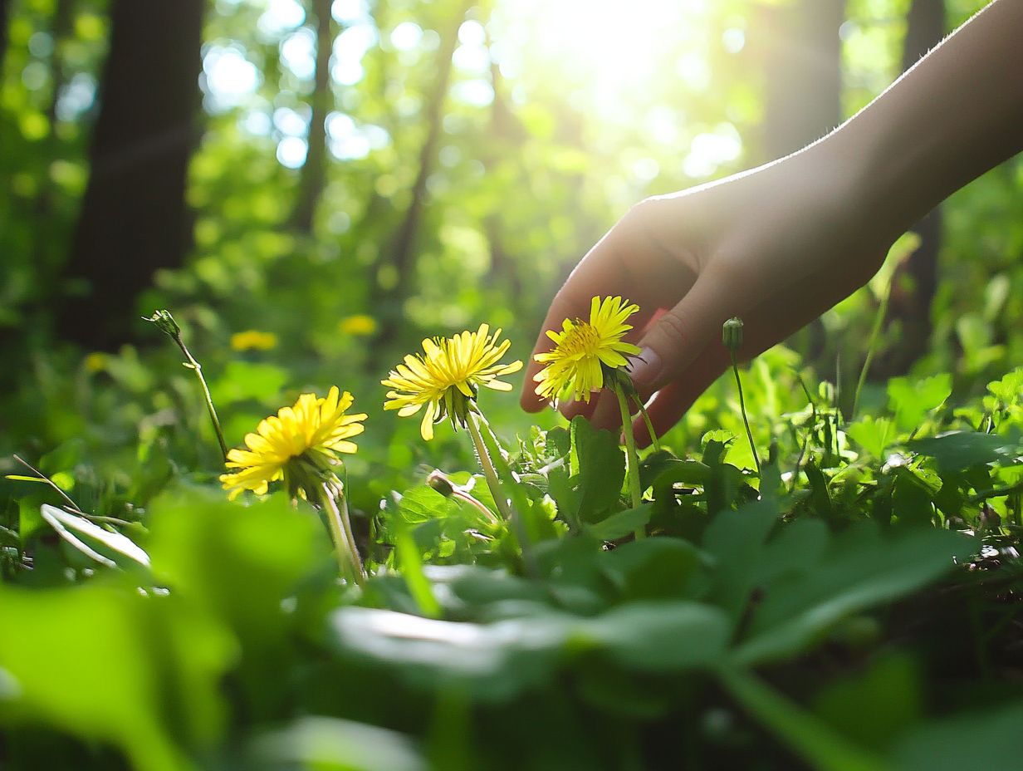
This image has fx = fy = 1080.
Estimate the distance from the camera to the green leaf at pixel column 845, row 586.
[A] 19.6 cm [B] 33.4 cm
[B] 33.4 cm
